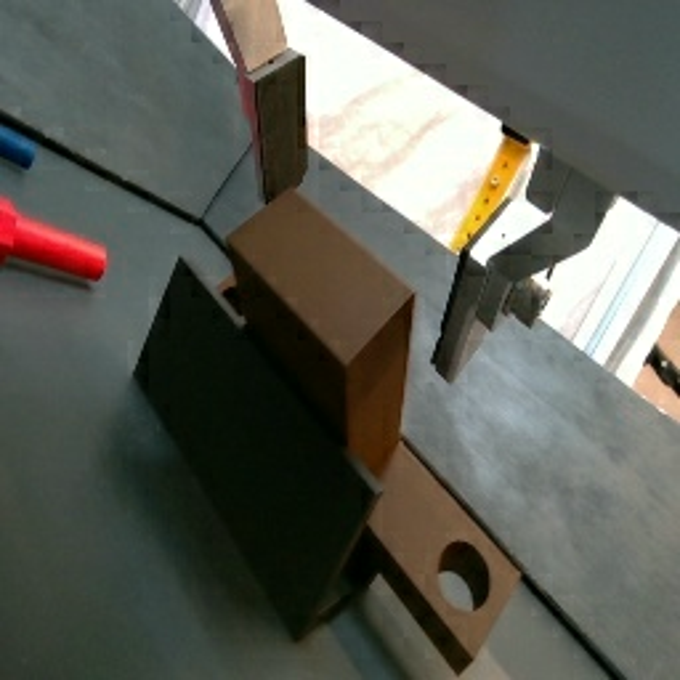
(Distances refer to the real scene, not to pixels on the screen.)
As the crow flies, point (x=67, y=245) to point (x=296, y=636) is 18.1 cm.
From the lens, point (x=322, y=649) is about 14.2 cm away.
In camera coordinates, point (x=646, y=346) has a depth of 45.8 cm.
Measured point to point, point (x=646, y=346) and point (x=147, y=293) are 50.7 cm apart.
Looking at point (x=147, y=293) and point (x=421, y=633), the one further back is point (x=147, y=293).
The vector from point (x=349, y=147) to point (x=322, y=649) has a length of 59.5 cm.
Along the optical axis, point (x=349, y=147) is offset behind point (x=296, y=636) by 51.2 cm.
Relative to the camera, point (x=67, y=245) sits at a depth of 21.0 cm.
